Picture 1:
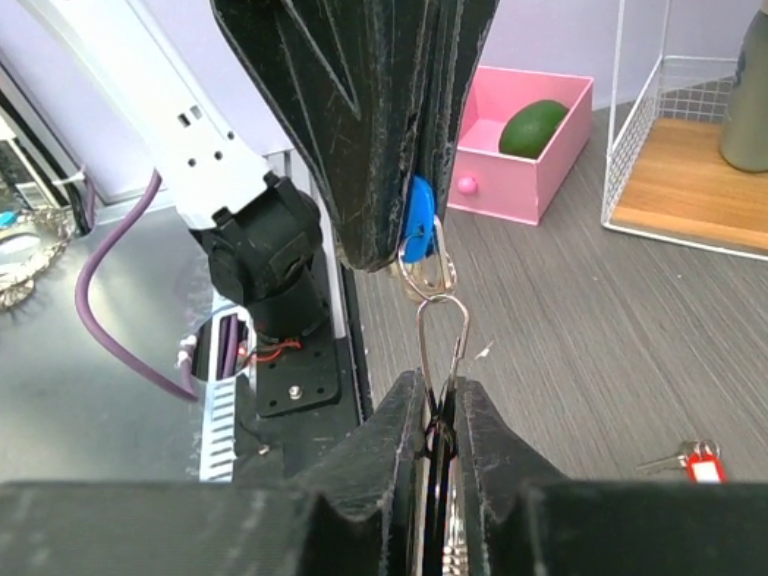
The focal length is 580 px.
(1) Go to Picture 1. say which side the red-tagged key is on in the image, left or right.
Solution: right
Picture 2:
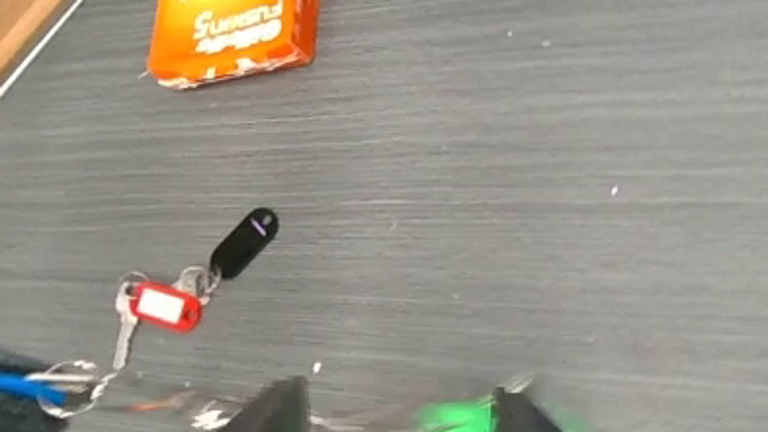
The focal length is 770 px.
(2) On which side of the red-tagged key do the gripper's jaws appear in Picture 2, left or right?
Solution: right
